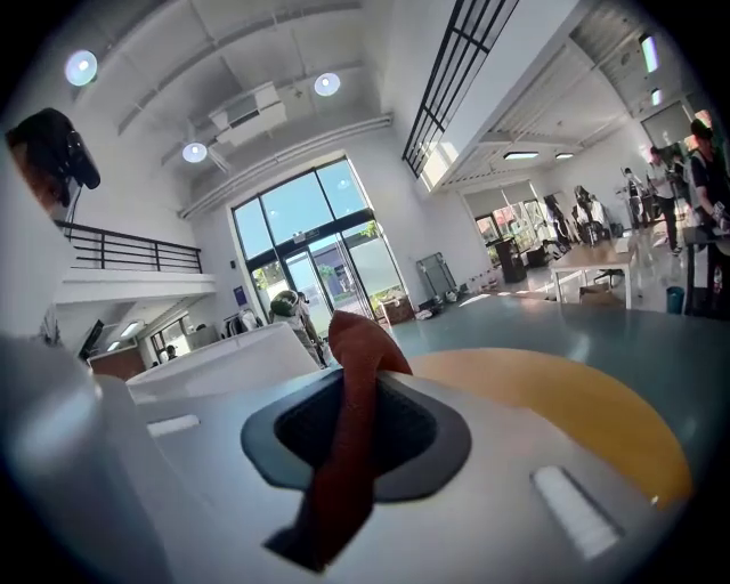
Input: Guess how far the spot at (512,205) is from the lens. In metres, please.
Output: 3.299 m from the camera.
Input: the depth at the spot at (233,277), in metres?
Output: Roughly 3.641 m.
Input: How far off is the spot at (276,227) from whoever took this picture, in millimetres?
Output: About 3830 mm from the camera.
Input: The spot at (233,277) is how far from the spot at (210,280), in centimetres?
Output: The distance is about 71.2 cm.
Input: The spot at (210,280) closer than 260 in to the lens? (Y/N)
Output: Y
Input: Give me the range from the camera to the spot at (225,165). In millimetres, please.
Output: Maybe 2984 mm.
